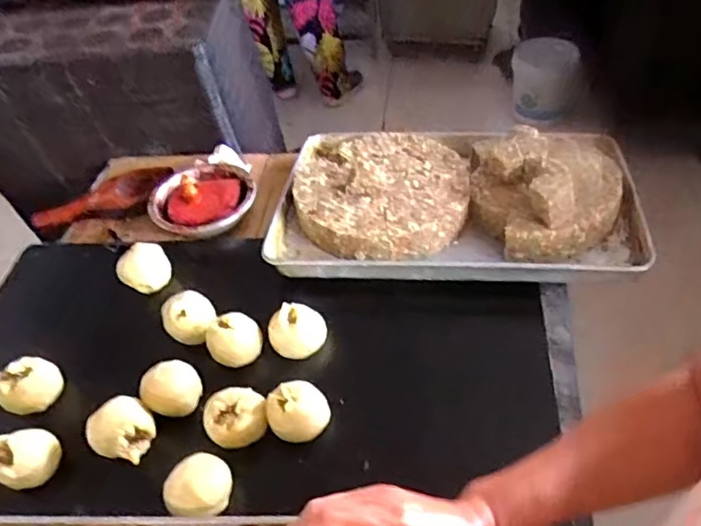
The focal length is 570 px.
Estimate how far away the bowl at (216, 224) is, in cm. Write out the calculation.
Endpoints: (149, 218), (256, 183)
Actual size ≈ 20.5 cm
Apparent size = √((256 − 149)² + (218 − 183)²) = 113 px
Distance = focal length × actual size ÷ apparent size = 570 × 20.5 ÷ 113 = 103.4 cm
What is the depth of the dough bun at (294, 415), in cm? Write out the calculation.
Endpoints: (265, 411), (331, 411)
Actual size ≈ 8.6 cm
Apparent size = 331 − 265 = 66 px
Distance = focal length × actual size ÷ apparent size = 570 × 8.6 ÷ 66 = 74.3 cm
